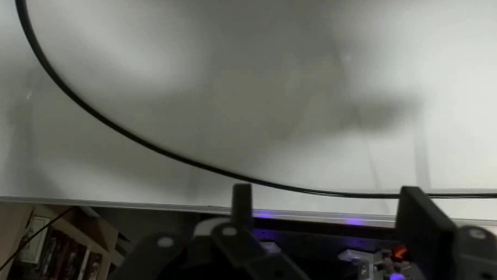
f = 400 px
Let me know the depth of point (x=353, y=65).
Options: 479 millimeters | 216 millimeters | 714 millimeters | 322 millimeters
216 millimeters
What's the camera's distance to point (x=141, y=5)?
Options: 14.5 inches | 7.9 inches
7.9 inches
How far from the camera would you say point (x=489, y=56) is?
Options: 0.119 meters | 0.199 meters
0.199 meters
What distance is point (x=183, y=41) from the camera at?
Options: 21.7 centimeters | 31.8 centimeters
21.7 centimeters
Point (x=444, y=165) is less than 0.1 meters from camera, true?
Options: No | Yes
No
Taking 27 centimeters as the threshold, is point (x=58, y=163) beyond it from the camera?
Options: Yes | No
Yes
